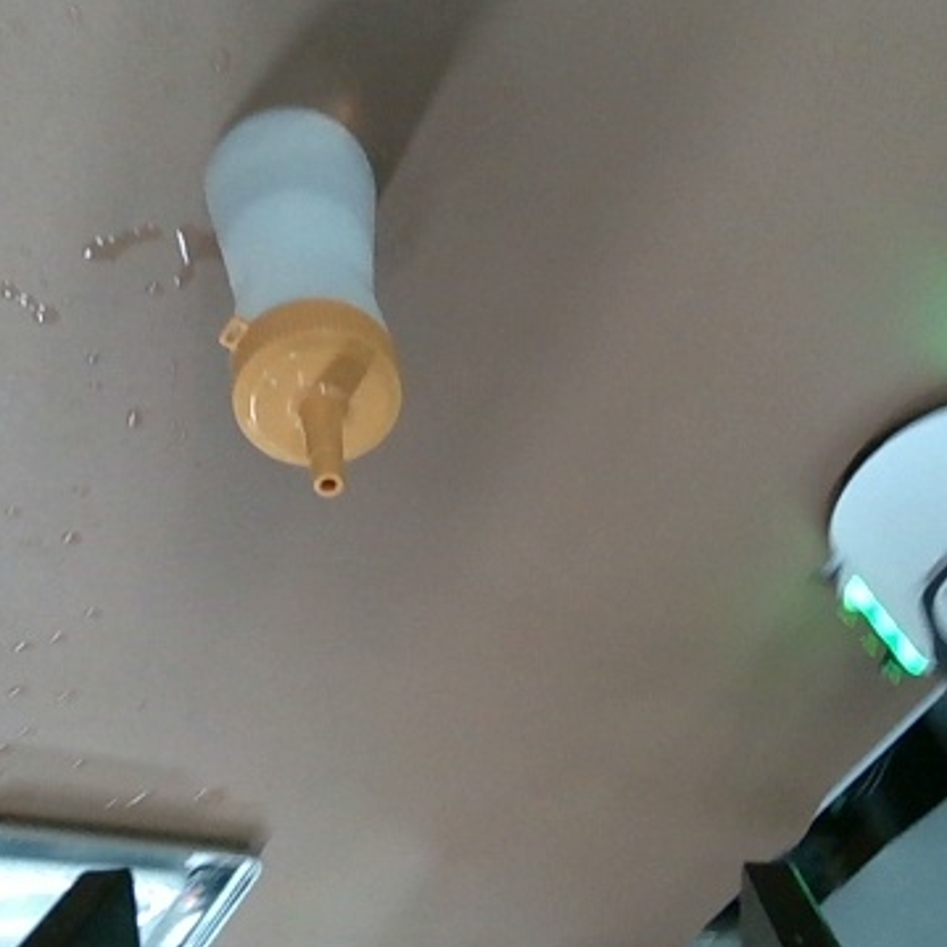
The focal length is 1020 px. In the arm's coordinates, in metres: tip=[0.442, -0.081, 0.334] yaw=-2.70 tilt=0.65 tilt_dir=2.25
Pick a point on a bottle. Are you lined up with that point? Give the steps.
Bottle: at (304, 291)
Where the gripper would land if lowered vertically: (322, 88)
Error right in the image ≈ -0.015 m
Error up in the image ≈ -0.013 m
Image right, in the arm's axes = (cos(yaw), sin(yaw)) = (cos(-2.70), sin(-2.70)) = (-0.904, -0.427)
Image up, in the arm's axes = (-sin(yaw), cos(yaw)) = (0.427, -0.904)
Move = error right · image right + error up · image up = -0.015 · (-0.904, -0.427) + (-0.013) · (0.427, -0.904) = (0.008, 0.018) m
Target = tip + move = (0.442, -0.081) + (0.008, 0.018) = (0.450, -0.063) m
Distance to move = √(0.008² + 0.018²) = 0.01970 m
Lined up (within 0.02 m)? 0.01970 < 0.02, so yes
